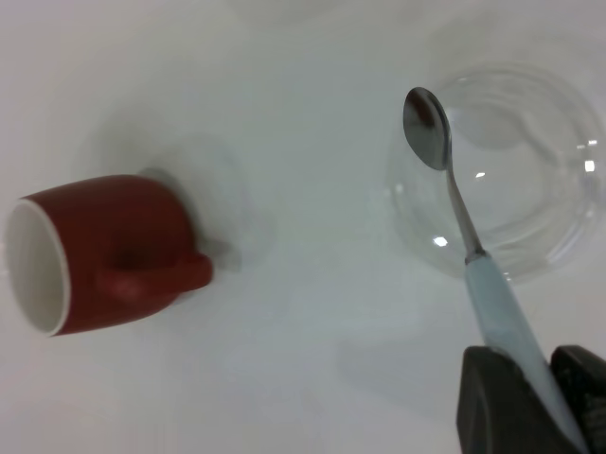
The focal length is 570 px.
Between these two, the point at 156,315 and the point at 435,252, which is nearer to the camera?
the point at 435,252

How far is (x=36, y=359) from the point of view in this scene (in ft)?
1.834

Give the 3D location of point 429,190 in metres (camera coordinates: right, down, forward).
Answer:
(0.060, -0.019, 0.262)

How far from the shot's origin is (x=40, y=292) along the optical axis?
13.98 inches

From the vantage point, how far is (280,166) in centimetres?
31.8

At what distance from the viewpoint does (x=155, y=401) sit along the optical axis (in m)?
0.437

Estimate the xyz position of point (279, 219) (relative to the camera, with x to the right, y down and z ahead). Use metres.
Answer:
(-0.010, -0.007, 0.324)

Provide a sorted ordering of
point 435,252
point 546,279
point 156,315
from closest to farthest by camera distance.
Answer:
point 546,279
point 435,252
point 156,315

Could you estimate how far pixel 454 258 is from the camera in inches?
10.24

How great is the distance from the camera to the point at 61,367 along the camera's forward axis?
527 millimetres

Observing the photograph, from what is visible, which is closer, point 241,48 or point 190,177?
point 241,48

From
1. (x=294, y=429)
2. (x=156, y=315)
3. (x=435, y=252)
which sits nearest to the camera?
(x=435, y=252)

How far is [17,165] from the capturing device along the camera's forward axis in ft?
1.693

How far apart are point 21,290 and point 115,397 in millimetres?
157

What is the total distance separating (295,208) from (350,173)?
1.66 inches

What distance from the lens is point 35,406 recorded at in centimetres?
57.7

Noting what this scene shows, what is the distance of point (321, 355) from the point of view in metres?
0.322

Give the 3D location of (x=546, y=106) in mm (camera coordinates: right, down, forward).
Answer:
(96, -49, 224)

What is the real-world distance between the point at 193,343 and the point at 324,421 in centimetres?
11.3

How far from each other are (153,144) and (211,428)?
19.8cm

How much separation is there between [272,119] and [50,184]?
256mm

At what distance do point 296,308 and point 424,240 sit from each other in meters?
0.093
